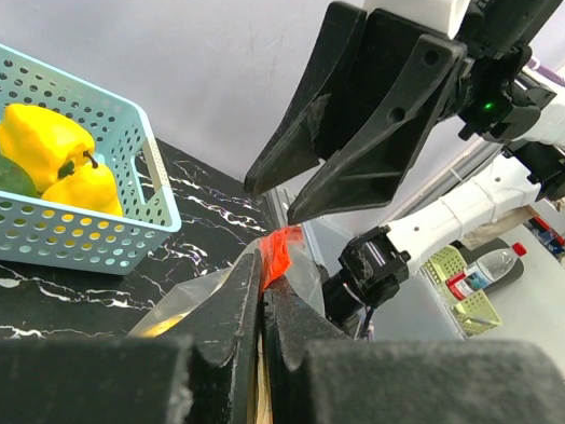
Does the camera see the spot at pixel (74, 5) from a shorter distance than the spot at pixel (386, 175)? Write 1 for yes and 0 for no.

0

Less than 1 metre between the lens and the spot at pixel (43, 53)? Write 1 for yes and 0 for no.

1

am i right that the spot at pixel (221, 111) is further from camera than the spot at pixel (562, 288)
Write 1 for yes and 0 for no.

0

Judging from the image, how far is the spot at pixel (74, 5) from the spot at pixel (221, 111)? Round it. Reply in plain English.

Between the spot at pixel (74, 5) and the spot at pixel (221, 111), the distance is 0.26 metres.

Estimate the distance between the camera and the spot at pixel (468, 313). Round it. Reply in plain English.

The range from the camera to the spot at pixel (468, 313) is 1.23 metres.

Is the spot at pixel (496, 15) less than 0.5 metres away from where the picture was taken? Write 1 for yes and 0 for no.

1

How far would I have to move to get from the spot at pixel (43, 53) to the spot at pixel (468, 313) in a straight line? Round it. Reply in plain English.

Going straight from the spot at pixel (43, 53) to the spot at pixel (468, 313) covers 1.21 metres.

